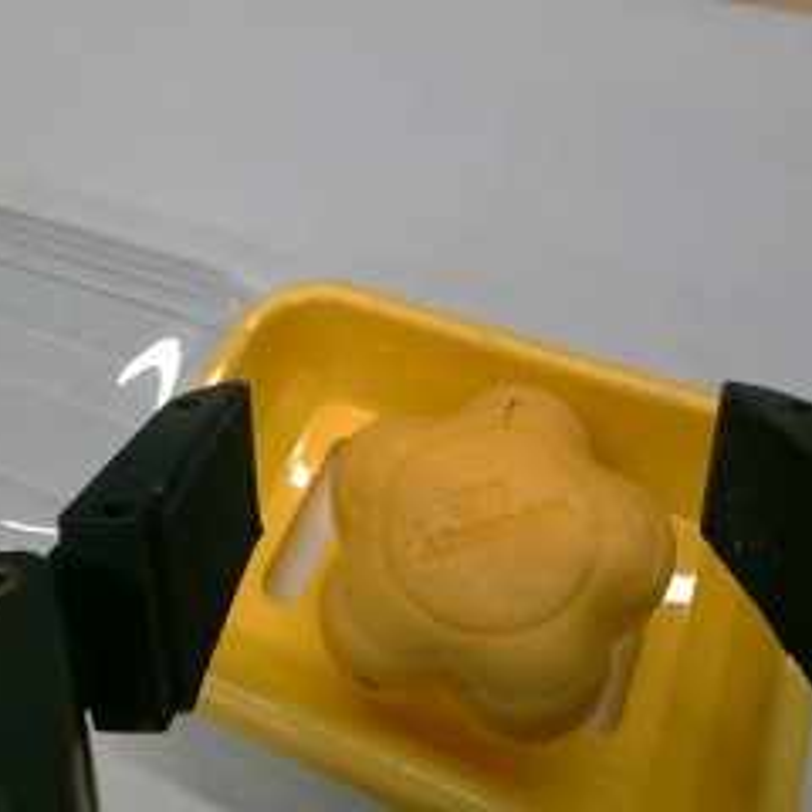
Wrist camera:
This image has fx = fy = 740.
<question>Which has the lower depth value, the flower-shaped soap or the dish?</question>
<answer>The flower-shaped soap</answer>
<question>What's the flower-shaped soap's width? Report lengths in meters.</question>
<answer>0.061 meters</answer>
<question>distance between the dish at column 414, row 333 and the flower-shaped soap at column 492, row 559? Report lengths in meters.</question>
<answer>0.059 meters</answer>
